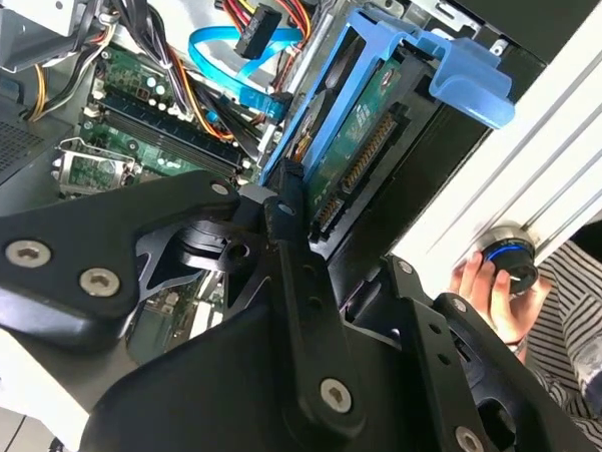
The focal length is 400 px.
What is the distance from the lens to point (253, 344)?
0.074 meters

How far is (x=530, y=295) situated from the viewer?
0.451 metres

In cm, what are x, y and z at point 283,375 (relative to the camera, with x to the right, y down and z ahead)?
(-0.3, 2.5, 6.6)

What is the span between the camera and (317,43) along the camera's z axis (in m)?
0.213

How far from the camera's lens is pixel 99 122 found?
35.6 centimetres

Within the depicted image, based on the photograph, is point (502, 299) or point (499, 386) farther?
point (502, 299)

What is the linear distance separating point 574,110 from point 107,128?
1.485 ft

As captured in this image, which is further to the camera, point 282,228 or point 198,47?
point 198,47

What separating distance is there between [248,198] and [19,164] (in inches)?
11.34

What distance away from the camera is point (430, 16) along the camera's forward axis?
19.9 centimetres

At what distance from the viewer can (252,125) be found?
0.322m

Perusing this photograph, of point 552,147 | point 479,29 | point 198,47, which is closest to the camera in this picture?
point 479,29

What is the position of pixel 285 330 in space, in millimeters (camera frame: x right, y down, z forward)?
(-3, 19, 73)

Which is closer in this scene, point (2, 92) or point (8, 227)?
point (8, 227)

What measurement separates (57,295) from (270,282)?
1.68 inches

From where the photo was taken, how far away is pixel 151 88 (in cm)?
35.1

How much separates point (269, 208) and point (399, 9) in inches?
5.46

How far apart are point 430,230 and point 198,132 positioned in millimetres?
282

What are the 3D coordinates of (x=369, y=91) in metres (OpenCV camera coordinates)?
(0.021, -0.042, 0.124)

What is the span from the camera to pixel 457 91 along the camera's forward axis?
0.302ft

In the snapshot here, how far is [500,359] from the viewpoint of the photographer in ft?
0.330

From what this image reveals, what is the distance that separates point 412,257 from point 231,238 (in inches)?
16.35

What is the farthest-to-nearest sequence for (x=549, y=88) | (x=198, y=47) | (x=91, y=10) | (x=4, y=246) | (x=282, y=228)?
(x=549, y=88), (x=198, y=47), (x=91, y=10), (x=282, y=228), (x=4, y=246)
